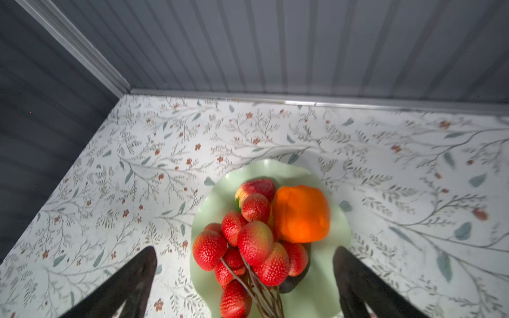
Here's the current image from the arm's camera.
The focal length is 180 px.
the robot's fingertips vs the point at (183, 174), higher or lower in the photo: lower
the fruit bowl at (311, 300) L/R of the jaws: right
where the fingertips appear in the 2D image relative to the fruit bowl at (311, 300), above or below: above
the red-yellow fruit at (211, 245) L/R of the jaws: left
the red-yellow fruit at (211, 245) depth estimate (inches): 8
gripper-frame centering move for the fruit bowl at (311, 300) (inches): right by 3, down by 6
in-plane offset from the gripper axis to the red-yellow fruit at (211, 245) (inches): left by 2, down by 4
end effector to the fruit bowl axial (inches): 2
